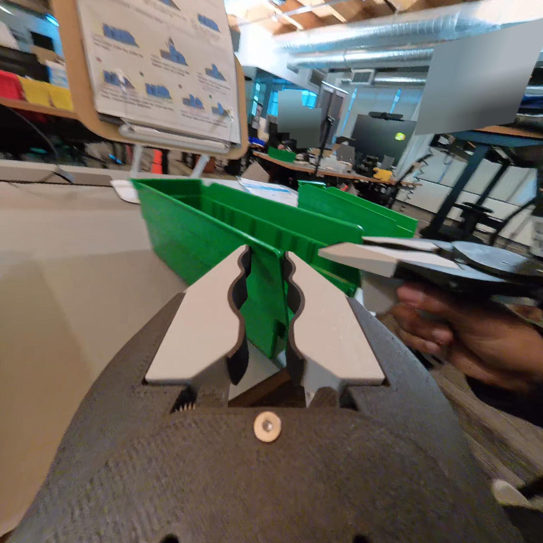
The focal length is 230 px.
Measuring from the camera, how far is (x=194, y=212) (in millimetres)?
200

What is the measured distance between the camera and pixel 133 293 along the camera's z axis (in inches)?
10.33

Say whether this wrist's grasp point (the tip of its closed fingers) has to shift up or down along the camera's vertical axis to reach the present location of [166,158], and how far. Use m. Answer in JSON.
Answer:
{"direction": "up", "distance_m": 0.953}

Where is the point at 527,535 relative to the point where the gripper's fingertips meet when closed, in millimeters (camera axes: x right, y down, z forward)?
(189, 209, 16)

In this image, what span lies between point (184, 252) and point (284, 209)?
0.123 metres

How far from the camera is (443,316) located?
0.603 ft

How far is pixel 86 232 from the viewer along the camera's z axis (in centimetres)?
35.0

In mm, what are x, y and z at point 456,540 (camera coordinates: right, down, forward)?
(30, 43, 37)

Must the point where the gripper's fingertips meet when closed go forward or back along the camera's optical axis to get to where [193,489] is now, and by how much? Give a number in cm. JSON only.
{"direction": "back", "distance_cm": 11.1}

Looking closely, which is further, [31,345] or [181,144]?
[181,144]

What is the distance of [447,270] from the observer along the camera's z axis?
0.516 feet

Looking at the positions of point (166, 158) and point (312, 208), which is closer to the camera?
point (312, 208)

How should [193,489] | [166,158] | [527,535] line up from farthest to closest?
[166,158], [527,535], [193,489]

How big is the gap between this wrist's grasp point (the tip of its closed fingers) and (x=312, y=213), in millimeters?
107

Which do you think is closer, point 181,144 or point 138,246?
point 138,246

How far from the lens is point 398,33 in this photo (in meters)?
4.044

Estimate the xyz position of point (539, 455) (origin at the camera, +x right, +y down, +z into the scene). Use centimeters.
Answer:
(117.2, 80.3, 99.6)

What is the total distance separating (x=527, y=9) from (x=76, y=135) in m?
5.354

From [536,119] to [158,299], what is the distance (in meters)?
1.860

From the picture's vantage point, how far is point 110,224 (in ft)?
1.268

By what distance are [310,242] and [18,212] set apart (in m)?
0.453

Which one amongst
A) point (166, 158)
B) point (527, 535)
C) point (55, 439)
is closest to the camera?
point (55, 439)

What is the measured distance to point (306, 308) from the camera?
8.8 centimetres

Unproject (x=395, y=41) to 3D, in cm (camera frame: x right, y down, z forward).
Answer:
(228.3, -424.5, 420.4)

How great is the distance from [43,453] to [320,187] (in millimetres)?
681

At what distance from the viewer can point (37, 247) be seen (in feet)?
0.958

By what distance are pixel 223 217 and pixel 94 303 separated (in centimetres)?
19.1
